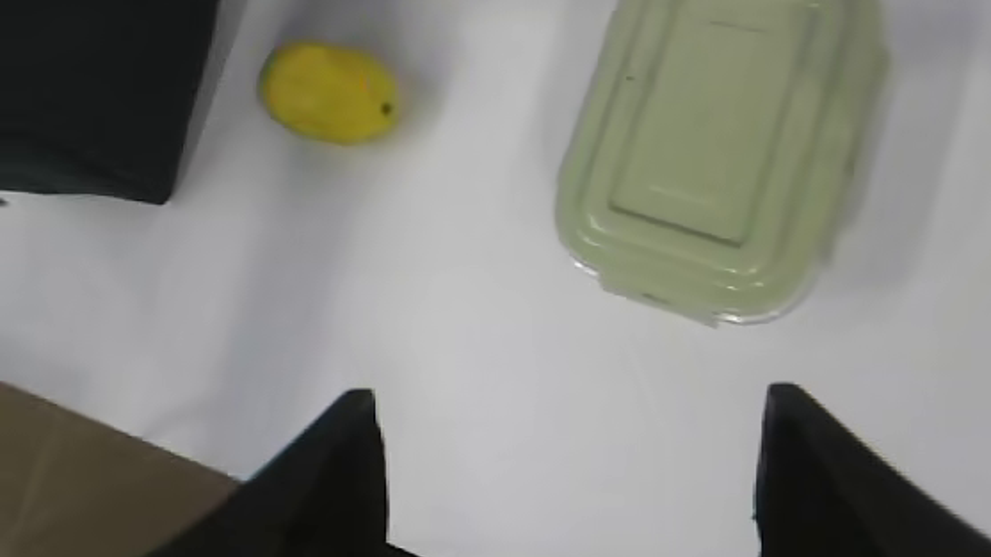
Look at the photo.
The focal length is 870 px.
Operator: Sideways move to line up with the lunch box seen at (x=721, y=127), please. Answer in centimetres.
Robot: 6.4 cm to the right
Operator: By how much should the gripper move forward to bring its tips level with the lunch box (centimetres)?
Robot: approx. 22.6 cm
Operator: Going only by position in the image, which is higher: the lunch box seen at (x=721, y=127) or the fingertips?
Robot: the lunch box seen at (x=721, y=127)
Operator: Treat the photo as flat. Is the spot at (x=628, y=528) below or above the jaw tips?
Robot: below
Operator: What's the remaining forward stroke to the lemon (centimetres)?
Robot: approx. 29.6 cm
